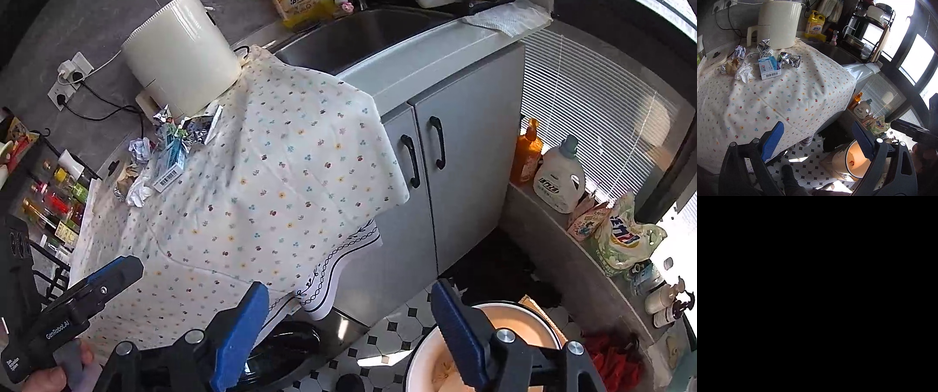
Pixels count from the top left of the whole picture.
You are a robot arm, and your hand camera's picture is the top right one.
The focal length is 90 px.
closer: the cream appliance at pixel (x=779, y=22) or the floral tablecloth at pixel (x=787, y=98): the floral tablecloth
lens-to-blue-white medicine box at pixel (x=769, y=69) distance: 24.1cm
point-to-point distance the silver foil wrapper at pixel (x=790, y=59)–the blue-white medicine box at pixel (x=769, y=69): 8.5cm
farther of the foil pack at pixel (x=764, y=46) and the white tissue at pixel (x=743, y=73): the foil pack
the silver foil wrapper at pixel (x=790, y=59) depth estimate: 29.1cm
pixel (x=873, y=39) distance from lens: 64.2cm
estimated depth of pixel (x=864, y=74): 44.6cm
